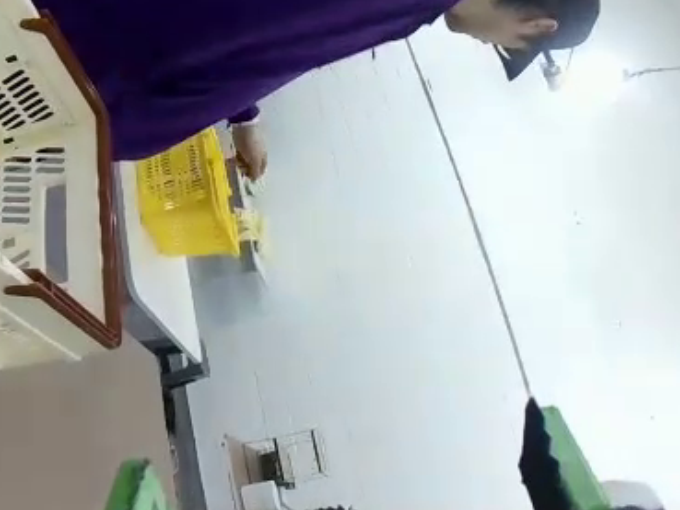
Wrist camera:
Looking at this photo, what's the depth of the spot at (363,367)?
Looks like 4.55 metres.
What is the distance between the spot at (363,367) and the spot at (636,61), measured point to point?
About 3.31 metres.
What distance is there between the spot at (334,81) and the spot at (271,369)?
Just about 2.36 metres.
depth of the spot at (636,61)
Roughly 4.98 metres.
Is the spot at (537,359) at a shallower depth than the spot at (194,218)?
No
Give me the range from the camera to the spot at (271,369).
Depth: 4.64 metres.
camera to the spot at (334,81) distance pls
5.32 metres from the camera.
